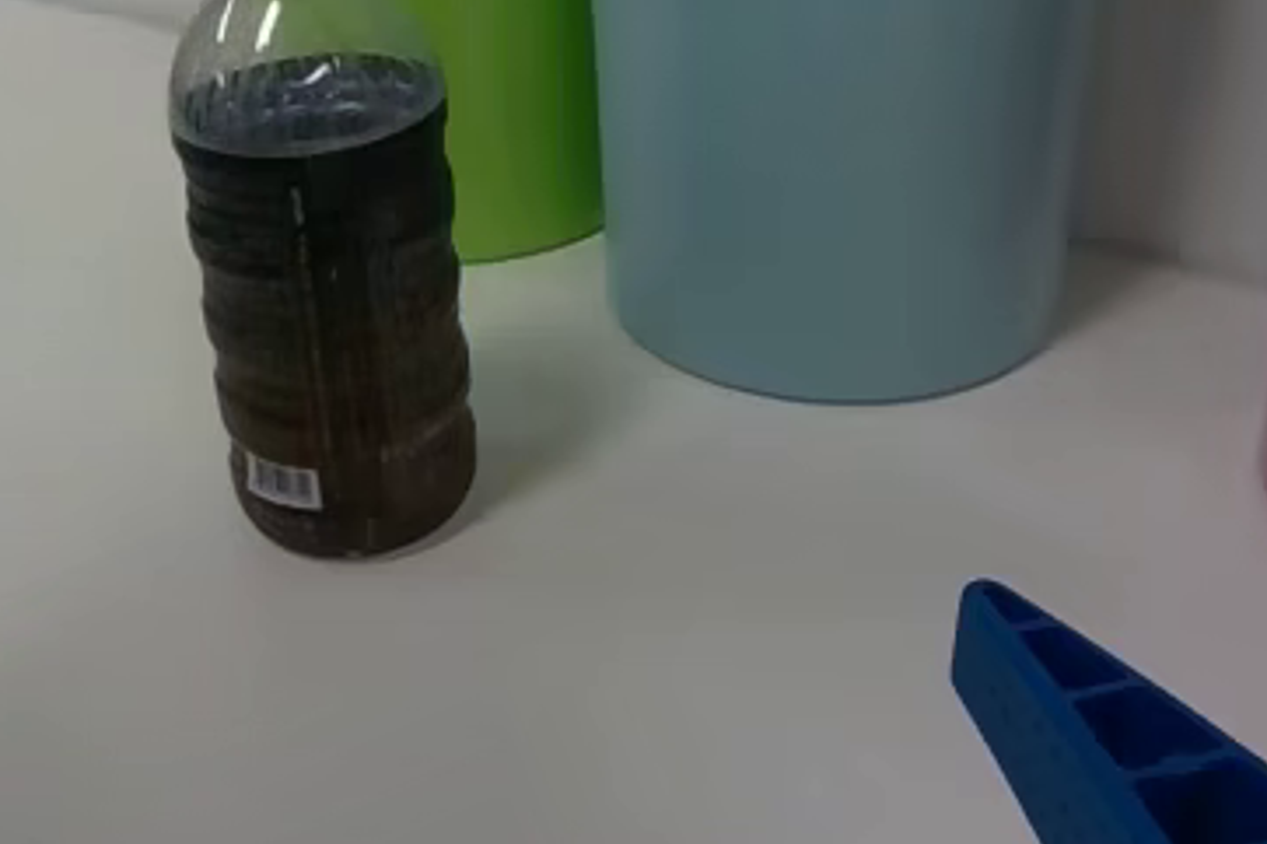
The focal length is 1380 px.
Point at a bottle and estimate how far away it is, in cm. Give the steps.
Location: (327, 204)
Edge pixels: (188, 217), (450, 173)
Apparent size = √((450 − 188)² + (217 − 173)²) = 266 px
True size ≈ 6.5 cm
Distance from the camera = focal length × true size ÷ apparent size = 1380 × 6.5 ÷ 266 = 33.7 cm
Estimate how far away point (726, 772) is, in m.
0.295
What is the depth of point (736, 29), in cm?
37.2
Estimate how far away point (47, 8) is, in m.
0.884
